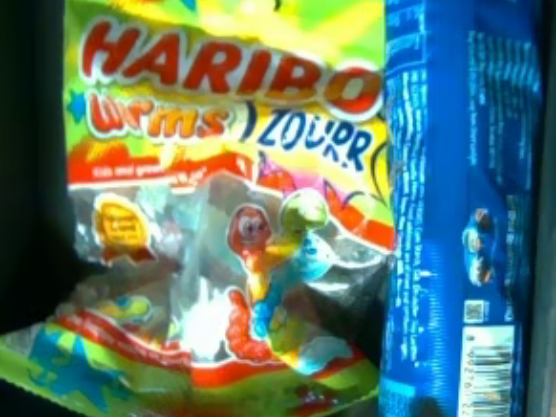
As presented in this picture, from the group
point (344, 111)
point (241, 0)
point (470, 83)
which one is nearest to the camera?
point (470, 83)

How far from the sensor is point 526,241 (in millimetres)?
175

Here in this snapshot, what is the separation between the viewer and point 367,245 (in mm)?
208

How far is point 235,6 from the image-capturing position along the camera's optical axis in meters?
0.220

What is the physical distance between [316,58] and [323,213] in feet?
0.172

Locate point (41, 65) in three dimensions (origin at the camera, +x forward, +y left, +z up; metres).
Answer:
(0.248, 0.086, 0.053)

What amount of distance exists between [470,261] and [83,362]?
0.434ft

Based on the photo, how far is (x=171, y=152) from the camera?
0.217 meters

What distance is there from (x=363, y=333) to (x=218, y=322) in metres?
0.051

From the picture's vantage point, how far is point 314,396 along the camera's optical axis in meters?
0.206

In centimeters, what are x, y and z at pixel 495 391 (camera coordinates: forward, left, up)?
(17.8, -6.6, -5.5)

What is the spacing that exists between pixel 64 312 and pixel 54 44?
0.098 meters

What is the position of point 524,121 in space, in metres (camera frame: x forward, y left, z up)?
(0.171, -0.071, 0.025)

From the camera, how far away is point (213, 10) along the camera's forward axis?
22.4cm

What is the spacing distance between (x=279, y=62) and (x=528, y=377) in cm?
13.0

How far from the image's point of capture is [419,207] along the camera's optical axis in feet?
0.595

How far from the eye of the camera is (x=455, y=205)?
0.175 metres

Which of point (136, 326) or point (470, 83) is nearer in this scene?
point (470, 83)

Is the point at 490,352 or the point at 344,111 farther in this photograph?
the point at 344,111

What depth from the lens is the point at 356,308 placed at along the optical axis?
0.712 ft

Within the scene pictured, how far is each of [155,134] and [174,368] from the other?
0.078 metres

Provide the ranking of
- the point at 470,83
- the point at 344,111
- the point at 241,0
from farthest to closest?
the point at 241,0 → the point at 344,111 → the point at 470,83
